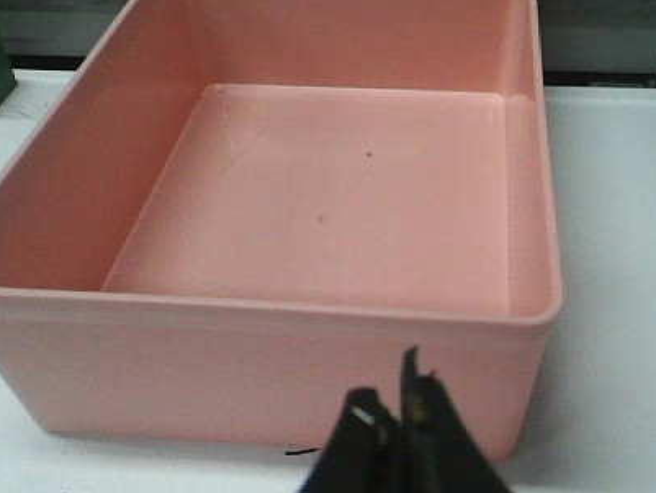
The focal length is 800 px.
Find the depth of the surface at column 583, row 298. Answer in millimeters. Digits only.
420
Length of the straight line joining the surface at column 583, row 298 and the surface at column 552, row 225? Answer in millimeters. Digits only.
128
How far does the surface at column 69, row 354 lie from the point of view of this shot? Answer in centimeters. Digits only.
32.9
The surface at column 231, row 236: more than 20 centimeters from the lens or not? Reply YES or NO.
YES
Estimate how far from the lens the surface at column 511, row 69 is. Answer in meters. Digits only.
0.533
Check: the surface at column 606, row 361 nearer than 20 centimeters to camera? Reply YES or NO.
NO
